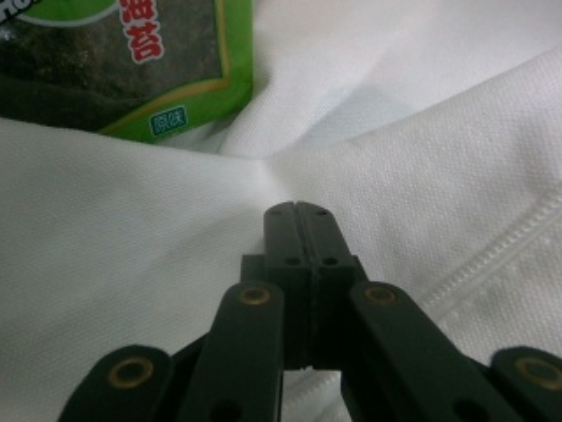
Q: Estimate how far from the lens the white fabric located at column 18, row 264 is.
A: 0.084 m
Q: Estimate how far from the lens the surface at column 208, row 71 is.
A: 0.128 m
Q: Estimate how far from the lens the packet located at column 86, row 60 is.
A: 0.103 m
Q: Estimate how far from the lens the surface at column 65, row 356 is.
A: 0.087 m
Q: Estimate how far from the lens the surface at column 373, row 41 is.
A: 0.165 m
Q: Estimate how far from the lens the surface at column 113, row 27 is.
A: 0.102 m
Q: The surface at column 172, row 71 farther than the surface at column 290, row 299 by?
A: 0.042 m
